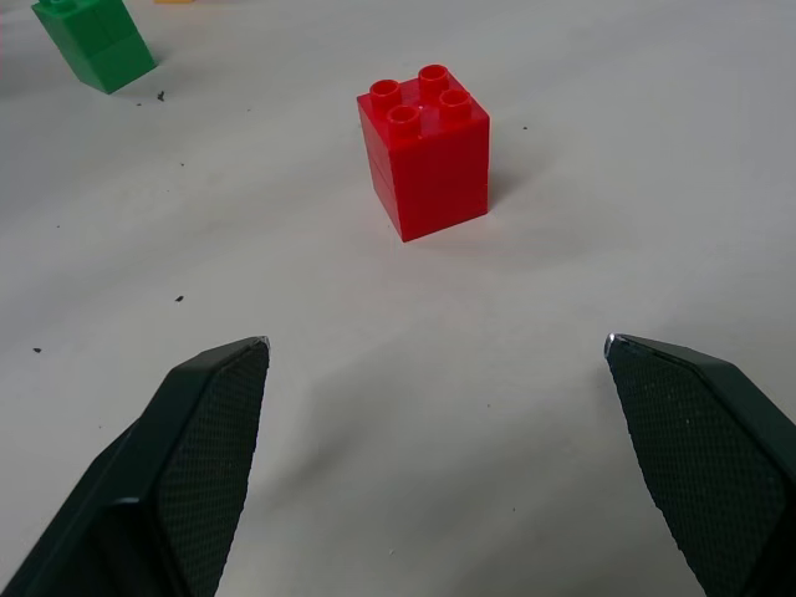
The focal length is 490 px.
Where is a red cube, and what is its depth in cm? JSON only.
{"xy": [424, 127], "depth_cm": 13.9}
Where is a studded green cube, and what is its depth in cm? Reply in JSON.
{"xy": [97, 40], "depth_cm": 23.0}
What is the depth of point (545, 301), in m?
0.137
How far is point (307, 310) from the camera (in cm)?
14.4
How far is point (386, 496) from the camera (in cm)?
10.6
